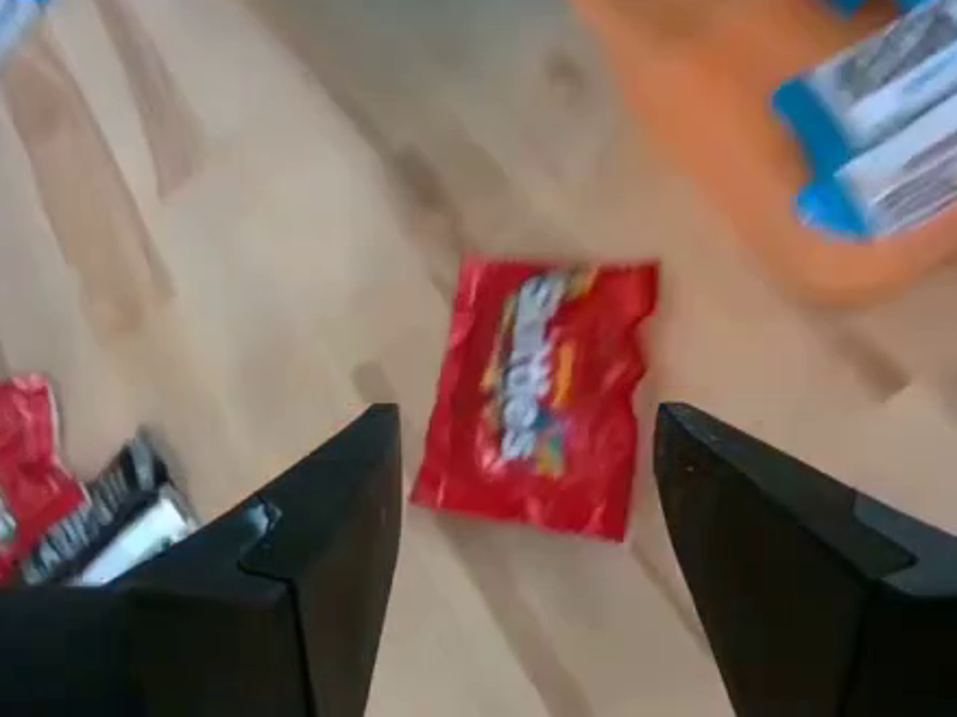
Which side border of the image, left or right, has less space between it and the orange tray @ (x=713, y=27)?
Right.
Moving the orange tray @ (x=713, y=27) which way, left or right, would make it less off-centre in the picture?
Left.
